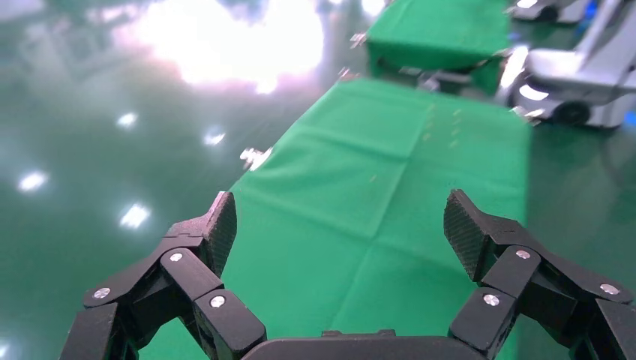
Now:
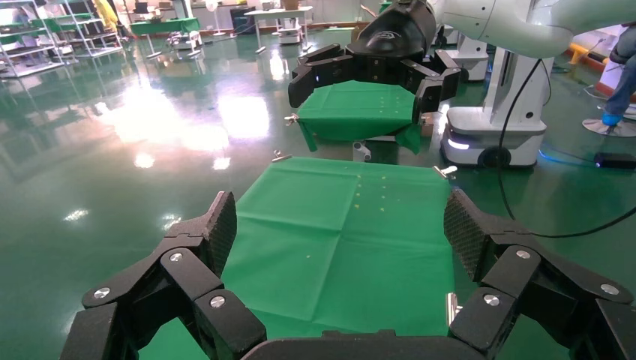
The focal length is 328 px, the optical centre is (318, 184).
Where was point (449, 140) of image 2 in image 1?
[522, 88]
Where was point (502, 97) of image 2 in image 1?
[603, 44]
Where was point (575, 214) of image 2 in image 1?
out of view
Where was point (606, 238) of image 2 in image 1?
out of view
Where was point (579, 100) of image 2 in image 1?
out of view
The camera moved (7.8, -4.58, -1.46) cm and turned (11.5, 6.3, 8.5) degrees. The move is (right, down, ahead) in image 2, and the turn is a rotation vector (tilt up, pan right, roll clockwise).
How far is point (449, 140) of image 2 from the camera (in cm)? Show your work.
Same point in image 1: (522, 88)
Lens distortion: small
With the camera's turn undone = (522, 88) rotated by (-11.5, -6.3, -8.5) degrees = (458, 136)
Disparity in x = 458 - 449 = 9 px, too small to triangulate
Depth by eye ≈ 249.9 cm
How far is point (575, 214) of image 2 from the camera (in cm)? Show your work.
Same point in image 1: out of view, so can't triangulate
Depth by eye ≈ 198.1 cm
